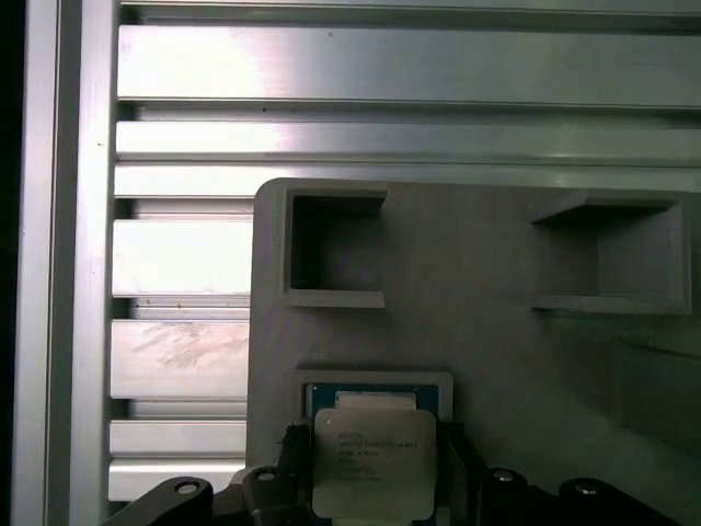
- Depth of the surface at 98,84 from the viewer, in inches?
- 6.9 inches
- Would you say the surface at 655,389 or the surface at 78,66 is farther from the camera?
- the surface at 78,66
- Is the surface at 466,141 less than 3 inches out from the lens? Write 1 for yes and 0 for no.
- 0
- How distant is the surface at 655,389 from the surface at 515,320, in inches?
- 2.0 inches
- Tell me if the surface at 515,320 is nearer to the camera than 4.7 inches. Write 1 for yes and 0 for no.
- 0
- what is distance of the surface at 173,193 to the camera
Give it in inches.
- 6.9 inches
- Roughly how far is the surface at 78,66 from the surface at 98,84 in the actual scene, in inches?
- 0.5 inches
